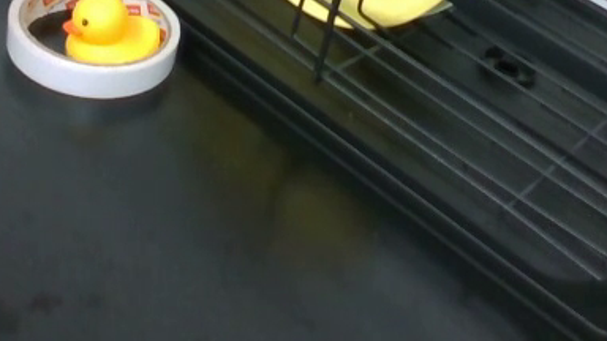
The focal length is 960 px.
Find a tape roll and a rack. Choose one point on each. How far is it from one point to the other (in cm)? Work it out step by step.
Tape roll: at (51, 68), depth ≈ 49.6 cm
Rack: at (554, 122), depth ≈ 57.6 cm
Offset across the image ≈ 28.1 cm
Depth offset = 57.6 − 49.6 = 8.0 cm
Total distance = √(offset across the image² + depth offset²) = √(28.1² + 8.0²) = 29.2 cm
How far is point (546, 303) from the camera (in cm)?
45.6
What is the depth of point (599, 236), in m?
0.496
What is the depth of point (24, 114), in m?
0.480
